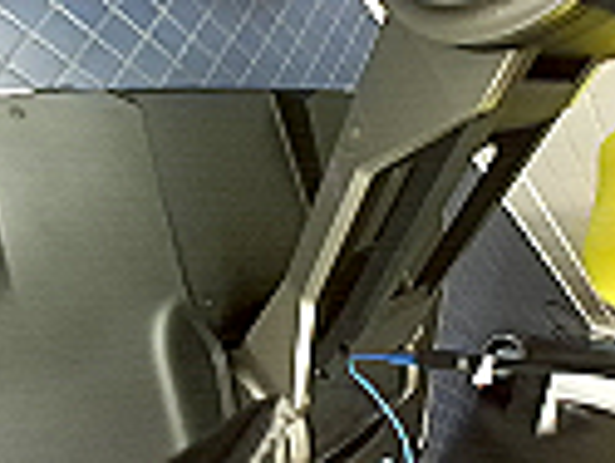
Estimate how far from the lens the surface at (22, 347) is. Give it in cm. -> 32.5 cm from the camera.
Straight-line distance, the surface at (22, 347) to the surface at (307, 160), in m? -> 0.347 m or so.
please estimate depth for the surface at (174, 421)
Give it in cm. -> 38.4 cm from the camera.
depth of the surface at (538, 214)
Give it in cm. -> Roughly 136.2 cm.
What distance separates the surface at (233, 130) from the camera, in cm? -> About 51.7 cm.
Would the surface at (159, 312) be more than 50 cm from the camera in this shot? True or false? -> false
